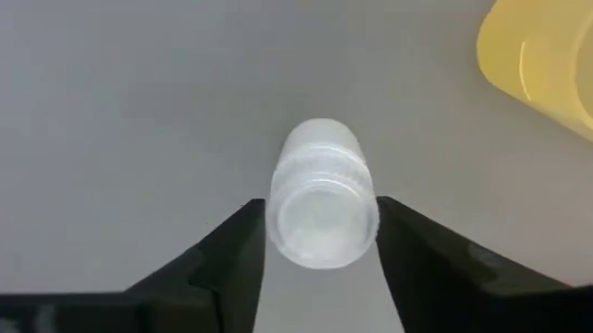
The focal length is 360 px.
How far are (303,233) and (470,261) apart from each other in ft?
0.14

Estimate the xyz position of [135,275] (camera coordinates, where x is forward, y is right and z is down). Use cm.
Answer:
(18.8, -8.4, 5.7)

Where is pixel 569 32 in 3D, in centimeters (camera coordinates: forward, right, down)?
(8.4, 6.4, -3.2)

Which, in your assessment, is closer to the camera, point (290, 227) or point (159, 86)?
point (290, 227)

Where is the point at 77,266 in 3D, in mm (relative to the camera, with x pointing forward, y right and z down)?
(187, -114, 52)

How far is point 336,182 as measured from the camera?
0.10 metres

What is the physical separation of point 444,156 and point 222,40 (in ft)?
0.35

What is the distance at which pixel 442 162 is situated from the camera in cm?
15.9

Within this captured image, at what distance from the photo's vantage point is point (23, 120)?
6.29 inches

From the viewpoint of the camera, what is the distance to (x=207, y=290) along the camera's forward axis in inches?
2.33

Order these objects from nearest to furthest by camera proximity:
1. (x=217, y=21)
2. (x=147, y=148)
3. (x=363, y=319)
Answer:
1. (x=217, y=21)
2. (x=147, y=148)
3. (x=363, y=319)

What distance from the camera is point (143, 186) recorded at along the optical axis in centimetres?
16.9

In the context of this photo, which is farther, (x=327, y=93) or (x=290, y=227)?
(x=327, y=93)

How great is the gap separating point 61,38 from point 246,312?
13.9 centimetres

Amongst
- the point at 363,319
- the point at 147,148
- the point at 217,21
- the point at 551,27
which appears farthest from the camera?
the point at 363,319

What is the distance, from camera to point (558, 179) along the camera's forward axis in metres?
0.16

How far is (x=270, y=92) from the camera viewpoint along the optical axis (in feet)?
0.50

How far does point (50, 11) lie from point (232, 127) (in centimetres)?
8.7

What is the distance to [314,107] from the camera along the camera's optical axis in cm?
15.3

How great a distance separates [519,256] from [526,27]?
11.7 centimetres

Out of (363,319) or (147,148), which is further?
(363,319)

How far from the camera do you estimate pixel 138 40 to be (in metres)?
0.15
